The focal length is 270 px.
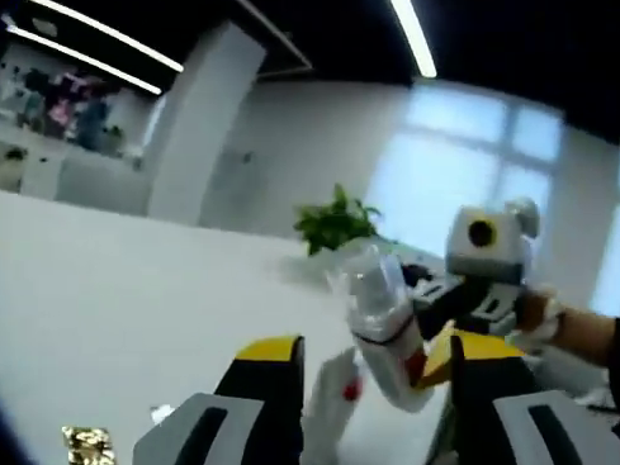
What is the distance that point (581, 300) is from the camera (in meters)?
1.354

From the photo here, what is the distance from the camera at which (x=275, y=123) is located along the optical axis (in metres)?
3.086

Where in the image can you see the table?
(89, 328)

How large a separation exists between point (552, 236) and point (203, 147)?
3.432m

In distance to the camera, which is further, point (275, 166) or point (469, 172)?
point (275, 166)

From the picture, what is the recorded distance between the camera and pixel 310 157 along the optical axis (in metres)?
2.790

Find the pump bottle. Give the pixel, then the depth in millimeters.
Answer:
(383, 322), 109 millimeters

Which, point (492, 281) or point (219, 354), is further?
point (219, 354)

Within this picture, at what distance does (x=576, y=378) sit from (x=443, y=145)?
2186 millimetres

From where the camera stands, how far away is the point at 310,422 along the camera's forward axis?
7.38 inches

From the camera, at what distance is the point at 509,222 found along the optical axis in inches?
6.86

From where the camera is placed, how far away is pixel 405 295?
0.116 m

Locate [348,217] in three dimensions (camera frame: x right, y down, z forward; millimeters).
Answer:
(151, -60, 1061)

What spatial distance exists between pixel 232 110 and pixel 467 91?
2.454 metres

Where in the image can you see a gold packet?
[90,450]

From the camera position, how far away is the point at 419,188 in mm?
2215

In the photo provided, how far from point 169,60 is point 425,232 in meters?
4.384

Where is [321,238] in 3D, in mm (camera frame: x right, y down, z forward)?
(42, 23, 995)

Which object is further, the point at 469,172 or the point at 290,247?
the point at 469,172

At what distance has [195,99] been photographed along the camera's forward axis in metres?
2.260
